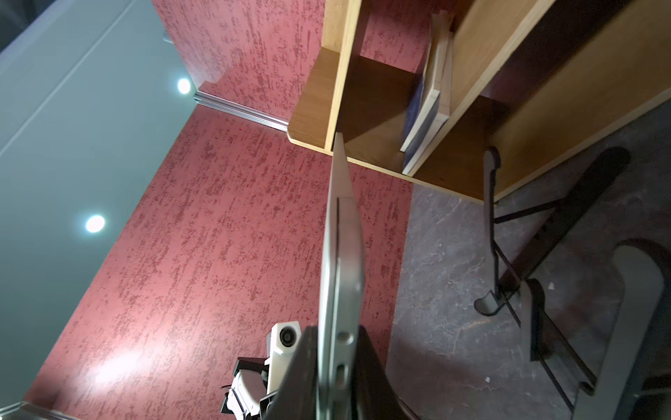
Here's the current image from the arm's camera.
The distance between the lens and the spot at (224, 57) is 0.784 meters.
The segment joining the spot at (289, 46) and the black folding stand seen at (490, 225) has a length of 0.678 meters.
From where the picture was taken, the black folding stand seen at (490, 225) is about 0.313 meters away.
